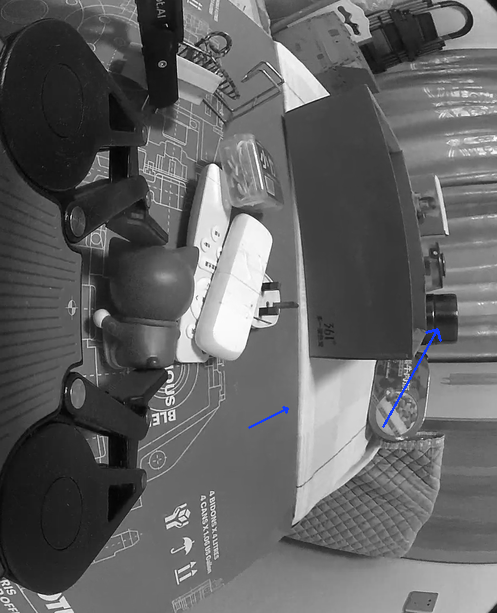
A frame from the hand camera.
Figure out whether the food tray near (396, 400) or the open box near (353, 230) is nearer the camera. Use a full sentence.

Between the food tray near (396, 400) and the open box near (353, 230), the nearer to the camera turns out to be the open box.

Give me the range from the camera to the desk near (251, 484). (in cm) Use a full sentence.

The scene depth at the desk near (251, 484) is 25.9 cm.

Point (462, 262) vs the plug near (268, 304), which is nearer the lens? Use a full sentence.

When point (462, 262) and the plug near (268, 304) are compared by distance to the camera, the closer is the plug near (268, 304).

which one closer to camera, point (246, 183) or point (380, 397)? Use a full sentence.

Between point (380, 397) and point (246, 183), the nearer to the camera turns out to be point (246, 183).

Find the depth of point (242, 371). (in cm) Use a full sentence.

The distance from the camera to point (242, 371) is 25.4 cm.

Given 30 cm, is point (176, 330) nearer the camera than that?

yes

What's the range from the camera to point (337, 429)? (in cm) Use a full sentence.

Point (337, 429) sits 43.1 cm from the camera.

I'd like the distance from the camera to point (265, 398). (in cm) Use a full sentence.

From where the picture was taken, point (265, 398) is about 28.1 cm away.

